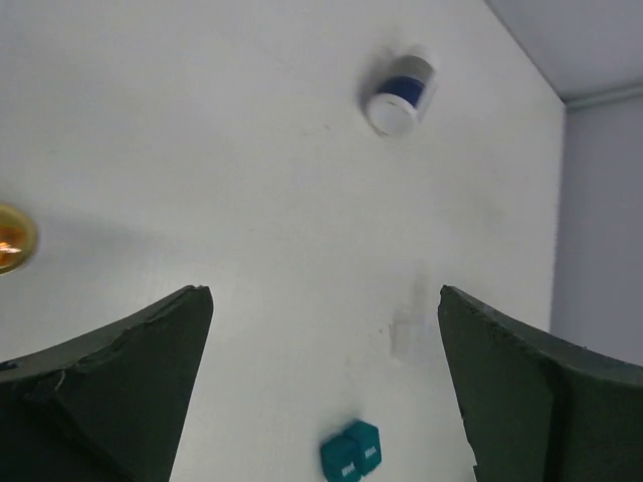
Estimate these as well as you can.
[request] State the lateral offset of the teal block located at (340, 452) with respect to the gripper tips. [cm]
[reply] 1.6 to the right
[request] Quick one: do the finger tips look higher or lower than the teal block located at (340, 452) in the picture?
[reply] higher
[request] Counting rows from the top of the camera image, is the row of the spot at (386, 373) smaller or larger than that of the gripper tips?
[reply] larger
